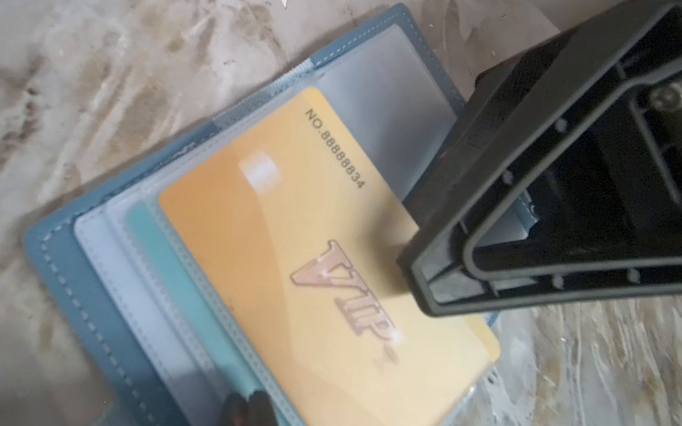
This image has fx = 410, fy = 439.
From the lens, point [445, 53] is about 19.5 centimeters away.
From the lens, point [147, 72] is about 10.7 centimeters away.
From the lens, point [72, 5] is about 9.8 centimeters away.
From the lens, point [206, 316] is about 9.5 centimeters away.
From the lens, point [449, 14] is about 20.4 centimeters away.
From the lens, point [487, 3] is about 22.5 centimeters away.
